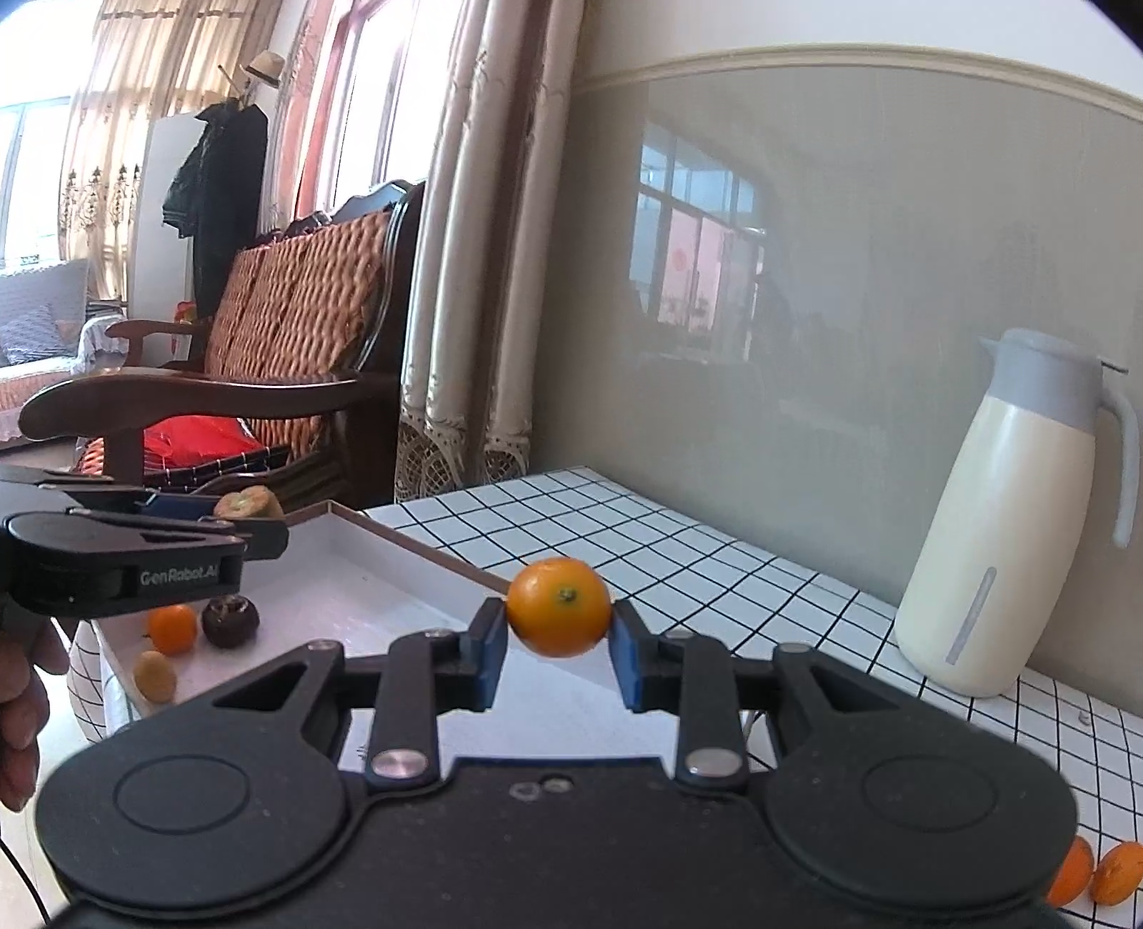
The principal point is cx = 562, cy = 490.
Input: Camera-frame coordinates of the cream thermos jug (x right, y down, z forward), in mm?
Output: (306, 46, 274)
